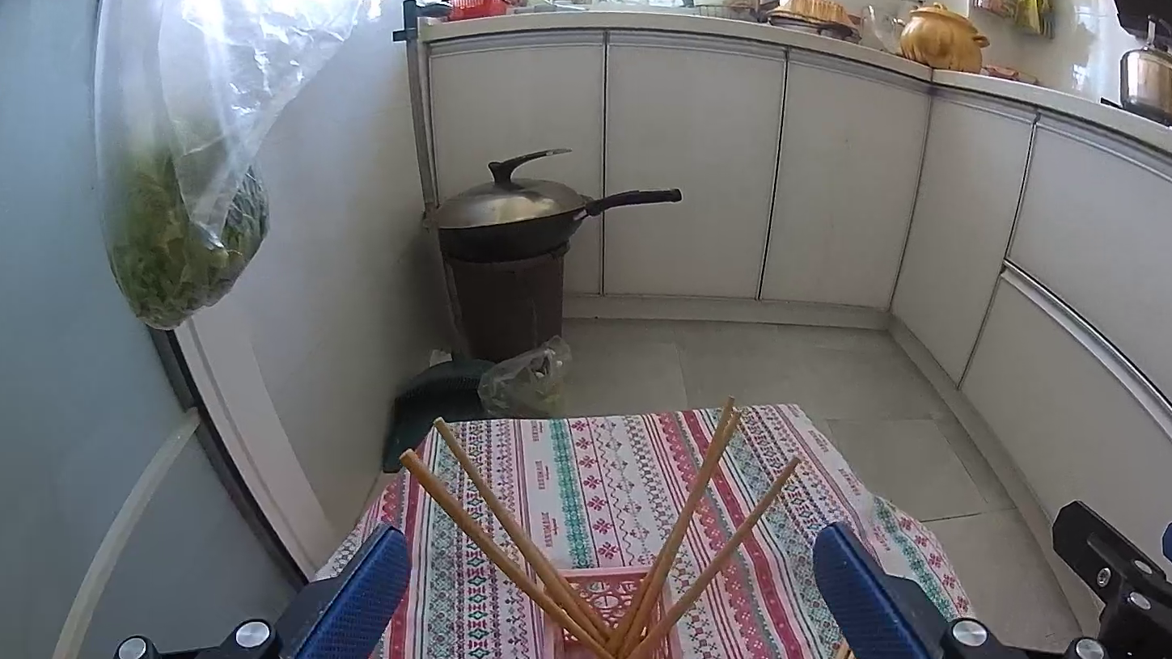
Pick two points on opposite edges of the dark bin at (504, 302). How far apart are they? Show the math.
Actual span ≈ 23.0 cm
Opposite edges: (452, 310), (561, 299)
Apparent span = sqrt((561 - 452)^2 + (310 - 299)^2) = 110 px
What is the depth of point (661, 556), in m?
0.290
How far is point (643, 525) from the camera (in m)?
0.441
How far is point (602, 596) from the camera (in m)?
0.302
